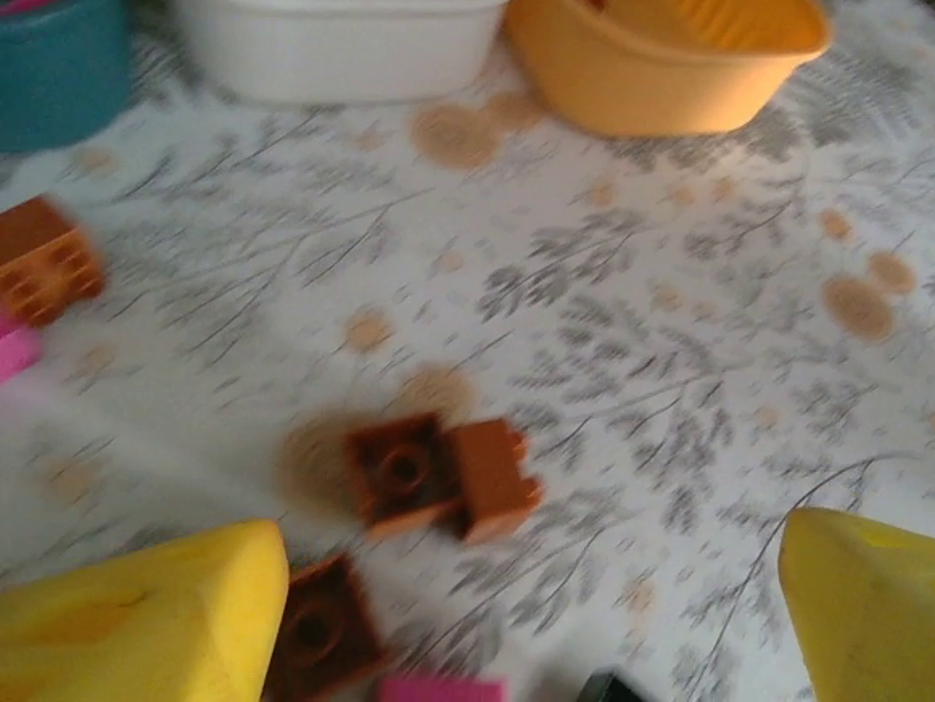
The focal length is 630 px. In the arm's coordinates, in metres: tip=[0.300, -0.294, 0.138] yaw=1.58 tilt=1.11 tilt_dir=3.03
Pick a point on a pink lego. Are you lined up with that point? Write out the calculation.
Pink lego: at (20, 343)
Going straight down, the gripper lands at: (433, 664)
Gap right in the picture ≈ -0.139 m
Gap up in the picture ≈ 0.081 m
Picture right, in the arm's axes = (cos(yaw), sin(yaw)) = (cos(1.58), sin(1.58)) = (-0.009, 1.000)
Picture up, in the arm's axes = (-sin(yaw), cos(yaw)) = (-1.000, -0.009)
Move = gap right * picture right + gap up * picture up = -0.139 * (-0.009, 1.000) + 0.081 * (-1.000, -0.009) = (-0.080, -0.140) m
New position = tip + move = (0.300, -0.294) + (-0.080, -0.140) = (0.220, -0.434) m
Length of the move = sqrt((-0.080)^2 + (-0.140)^2) = 0.161 m
Lined up (within 0.02 m)? 0.161 >= 0.02, so no
